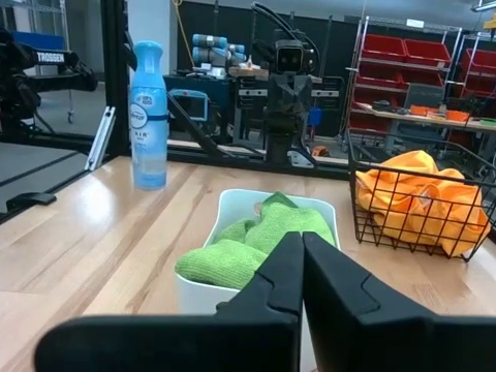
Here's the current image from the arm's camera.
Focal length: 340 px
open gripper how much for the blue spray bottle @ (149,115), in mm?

59 mm

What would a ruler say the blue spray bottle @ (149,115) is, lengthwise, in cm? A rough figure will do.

24 cm

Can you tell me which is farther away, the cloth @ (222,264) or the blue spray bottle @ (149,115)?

the blue spray bottle

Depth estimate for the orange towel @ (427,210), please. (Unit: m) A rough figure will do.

0.44 m

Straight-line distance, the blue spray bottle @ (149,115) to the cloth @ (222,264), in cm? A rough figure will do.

37 cm

